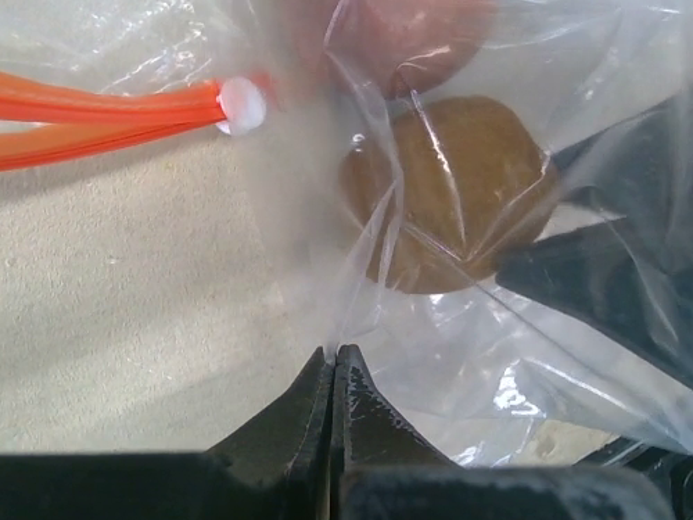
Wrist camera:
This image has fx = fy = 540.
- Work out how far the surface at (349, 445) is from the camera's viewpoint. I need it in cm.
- It's 8.0 centimeters away.
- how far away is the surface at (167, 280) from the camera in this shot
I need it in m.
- Roughly 0.178 meters from the viewpoint.
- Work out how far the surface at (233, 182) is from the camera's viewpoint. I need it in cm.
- 17.9 centimeters or so.
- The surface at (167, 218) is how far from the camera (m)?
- The surface at (167, 218) sits about 0.173 meters away.
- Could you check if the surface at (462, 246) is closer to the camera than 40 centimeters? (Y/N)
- Y.
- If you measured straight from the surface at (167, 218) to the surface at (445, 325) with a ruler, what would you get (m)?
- Just about 0.118 meters.
